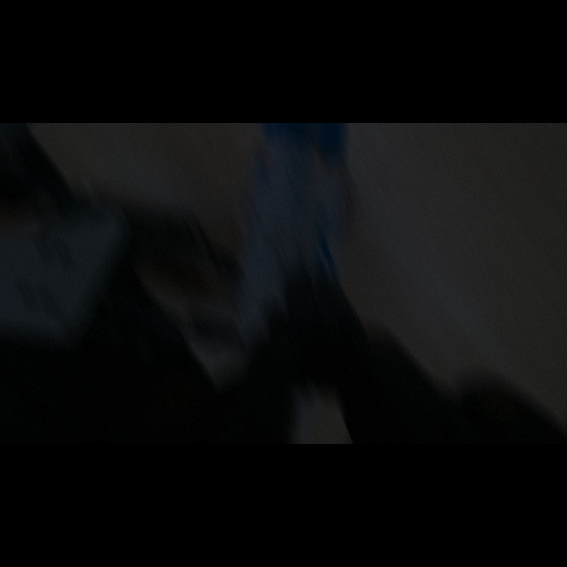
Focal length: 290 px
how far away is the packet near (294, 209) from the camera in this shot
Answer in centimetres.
The depth is 14.4 cm.
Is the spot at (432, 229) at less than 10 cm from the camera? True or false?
False.
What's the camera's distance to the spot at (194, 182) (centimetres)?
Estimated at 27.1 cm.
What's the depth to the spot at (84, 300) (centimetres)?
Roughly 14.3 cm from the viewpoint.
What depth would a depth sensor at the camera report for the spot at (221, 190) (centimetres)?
I'd say 27.2 cm.
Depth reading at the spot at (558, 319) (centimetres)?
Estimated at 29.0 cm.
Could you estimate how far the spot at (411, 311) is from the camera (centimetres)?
It's roughly 28.6 cm from the lens.
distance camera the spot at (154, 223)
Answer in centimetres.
That's 20.7 cm.
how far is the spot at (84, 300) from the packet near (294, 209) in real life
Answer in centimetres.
11.3 cm or so.
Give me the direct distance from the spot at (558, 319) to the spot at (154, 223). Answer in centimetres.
approx 38.6 cm
